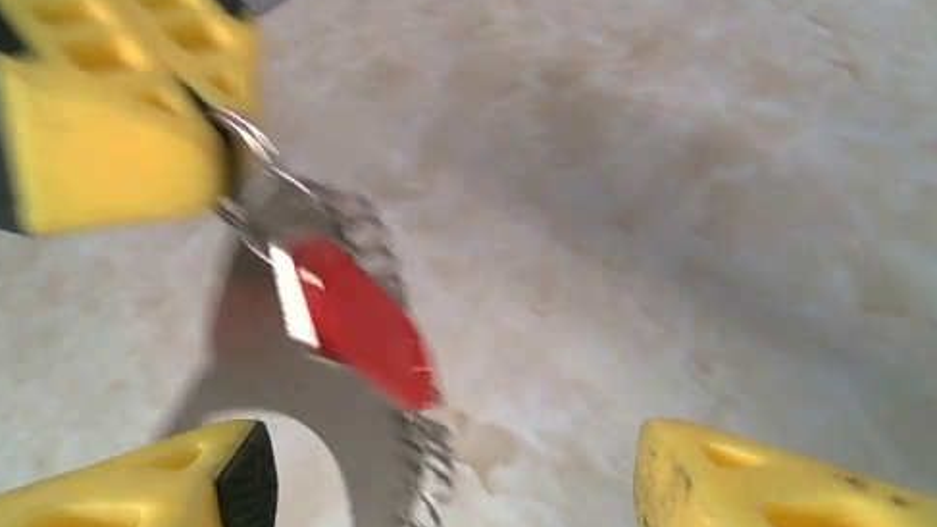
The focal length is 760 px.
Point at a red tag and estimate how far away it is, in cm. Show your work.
Location: (368, 335)
Edges: (331, 358), (392, 297)
Apparent size = √((392 − 331)² + (358 − 297)²) = 86 px
Physical size ≈ 1.6 cm
Distance from the camera = focal length × physical size / apparent size = 760 × 1.6 / 86 = 14.1 cm
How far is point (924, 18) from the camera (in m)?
0.46
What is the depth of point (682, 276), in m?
0.38
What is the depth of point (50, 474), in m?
0.41
